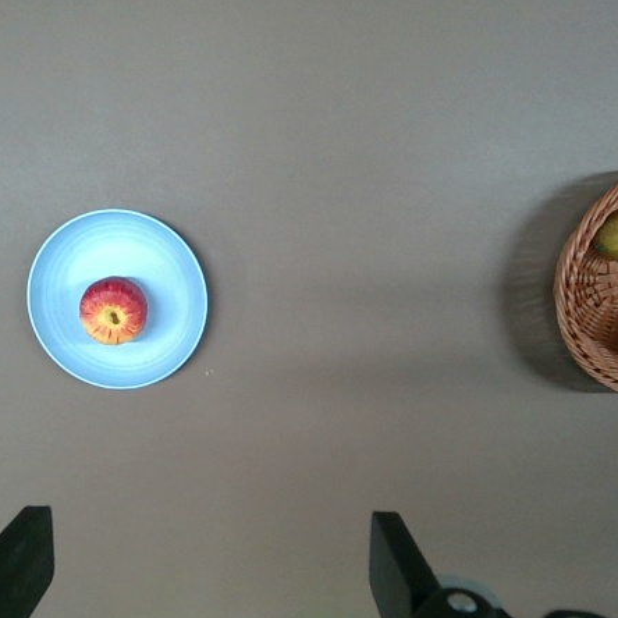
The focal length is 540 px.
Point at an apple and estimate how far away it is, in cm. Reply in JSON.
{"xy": [113, 308], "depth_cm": 55.2}
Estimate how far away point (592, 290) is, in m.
0.591
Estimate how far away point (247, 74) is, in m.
0.568
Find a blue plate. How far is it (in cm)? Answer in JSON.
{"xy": [105, 242], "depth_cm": 59.7}
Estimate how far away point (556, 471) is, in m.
0.654
